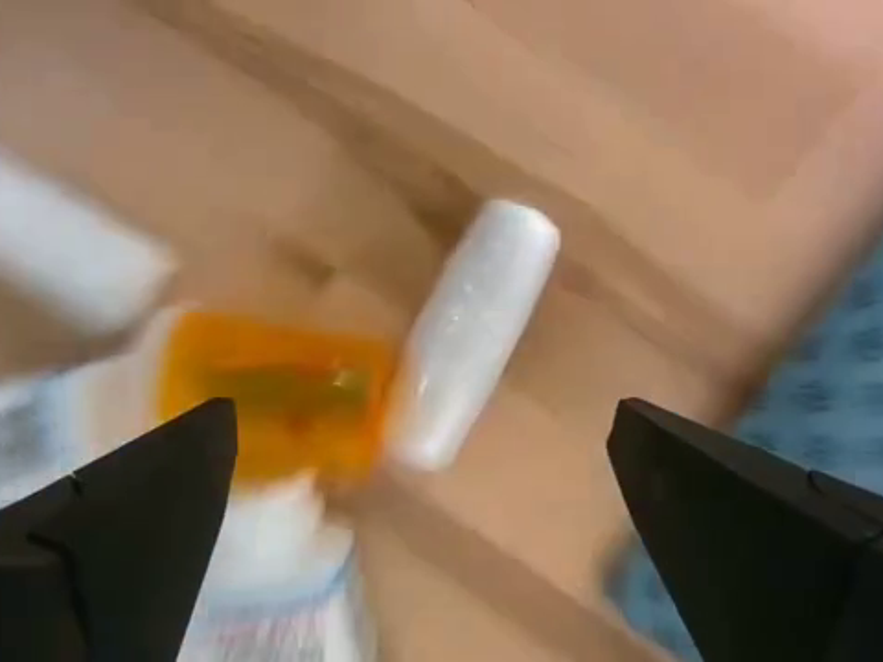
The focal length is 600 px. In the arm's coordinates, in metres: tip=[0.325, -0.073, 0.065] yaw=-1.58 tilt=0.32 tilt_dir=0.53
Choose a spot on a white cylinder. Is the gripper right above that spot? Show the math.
White cylinder: at (471, 320)
Going straight down, the gripper lands at: (459, 365)
Offset right in the image ≈ 0.004 m
Offset up in the image ≈ 0.016 m
Image right, in the arm's axes = (cos(yaw), sin(yaw)) = (cos(-1.58), sin(-1.58)) = (-0.009, -1.000)
Image up, in the arm's axes = (-sin(yaw), cos(yaw)) = (1.000, -0.009)
Move = offset right × image right + offset up × image up = 0.004 × (-0.009, -1.000) + 0.016 × (1.000, -0.009) = (0.016, -0.004) m
New position = tip + move = (0.325, -0.073) + (0.016, -0.004) = (0.341, -0.077) m
Distance to move = √(0.016² + (-0.004)²) = 0.016 m
Lined up (within 0.02 m)? 0.016 < 0.02, so yes
